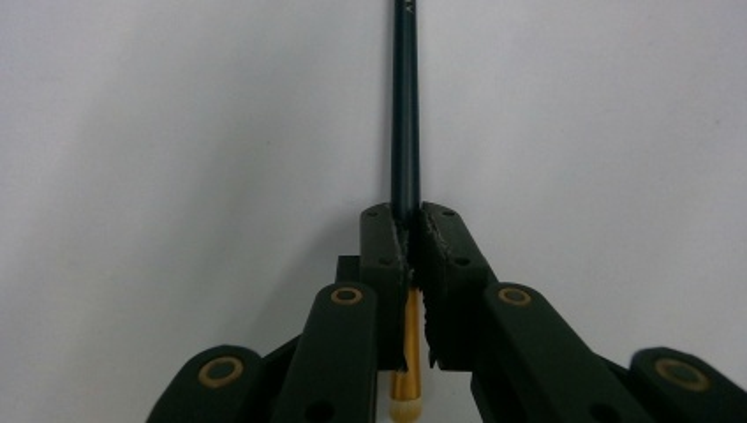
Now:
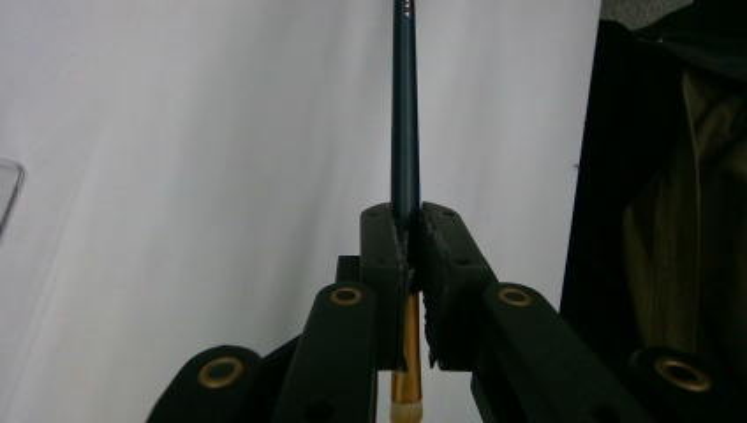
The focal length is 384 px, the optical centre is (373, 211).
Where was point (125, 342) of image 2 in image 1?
[42, 175]
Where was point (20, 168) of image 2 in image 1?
out of view
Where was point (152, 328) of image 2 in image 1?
[93, 162]
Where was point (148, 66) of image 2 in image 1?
out of view
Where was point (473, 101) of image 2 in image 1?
out of view
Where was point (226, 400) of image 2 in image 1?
on the gripper
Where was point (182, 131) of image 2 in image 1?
out of view
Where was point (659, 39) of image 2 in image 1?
out of view
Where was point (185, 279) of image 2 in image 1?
[166, 90]
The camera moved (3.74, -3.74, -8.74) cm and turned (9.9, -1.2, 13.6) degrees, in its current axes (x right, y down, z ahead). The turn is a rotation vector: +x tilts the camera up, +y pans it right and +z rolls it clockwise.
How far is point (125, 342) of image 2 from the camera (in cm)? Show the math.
Match in image 1: (42, 175)
Lens distortion: small
With the camera's turn undone = (42, 175) rotated by (-9.9, 1.2, -13.6) degrees = (59, 319)
Disparity in x = 59 - 125 = -66 px
Pixels from centre = 59 - 373 = -314 px
Depth = (focal length * move right - pixels from centre * move ahead) / disparity = (384 * 3.74 - (-314) * (-8.74)) / (-66) = (1436.16 - 2744.36) / (-66) = -1308.2 / (-66) = 19.8 cm
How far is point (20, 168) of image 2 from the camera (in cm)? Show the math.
Match in image 1: out of view, so can't triangulate
Estimated depth ~ 21.5 cm
